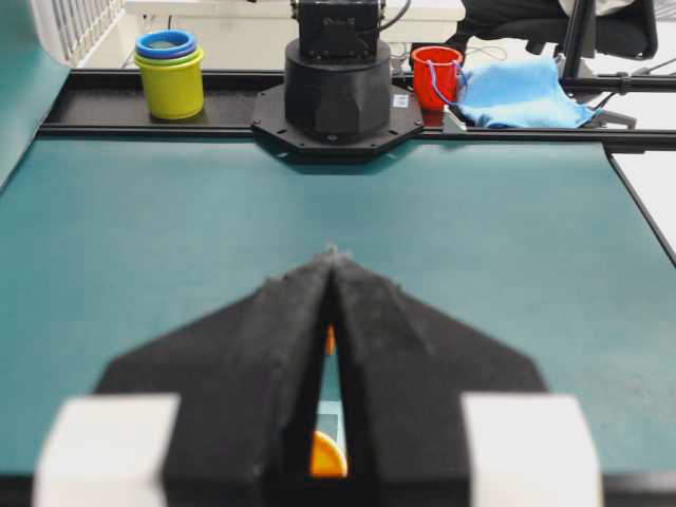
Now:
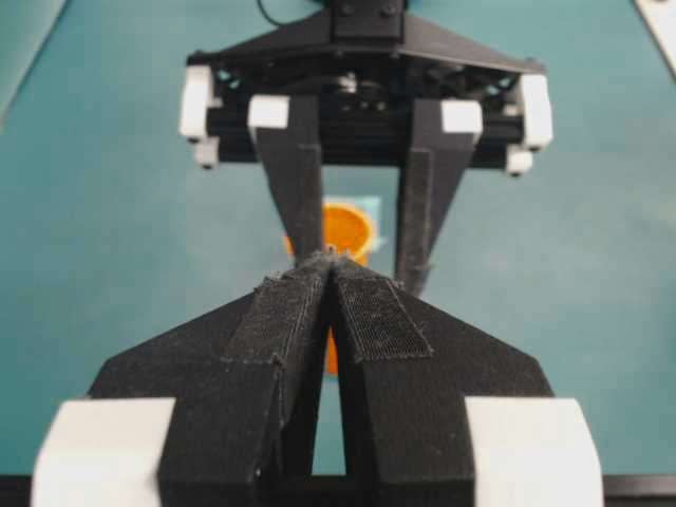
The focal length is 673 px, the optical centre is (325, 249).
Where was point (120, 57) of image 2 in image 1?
[73, 221]
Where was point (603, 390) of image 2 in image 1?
out of view
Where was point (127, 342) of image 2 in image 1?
out of view
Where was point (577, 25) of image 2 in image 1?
[562, 196]
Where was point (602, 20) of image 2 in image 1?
[588, 190]
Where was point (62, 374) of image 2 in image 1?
out of view
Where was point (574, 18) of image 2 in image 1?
[558, 188]
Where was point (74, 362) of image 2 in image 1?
out of view
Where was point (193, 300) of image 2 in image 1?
out of view
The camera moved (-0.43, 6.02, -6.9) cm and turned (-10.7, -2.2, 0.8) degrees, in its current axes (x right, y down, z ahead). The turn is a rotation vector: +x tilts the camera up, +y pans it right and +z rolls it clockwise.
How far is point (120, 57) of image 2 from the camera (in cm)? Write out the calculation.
In image 1: (73, 221)
Lens distortion: small
Corrected for the turn = (73, 221) rotated by (10.7, 2.2, -0.8) degrees = (95, 97)
Disparity in y = 97 - 57 = 40 px
Pixels from centre = 97 - 249 = -152 px
Depth = (focal length * move down - pixels from centre * move ahead) / disparity = (673 * 6.02 - (-152) * (-6.9)) / 40 = (4051.46 - 1048.8) / 40 = 3002.66 / 40 = 75.1 cm
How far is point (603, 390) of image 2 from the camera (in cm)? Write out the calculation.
In image 1: out of view, so can't triangulate
Depth ≈ 41.6 cm
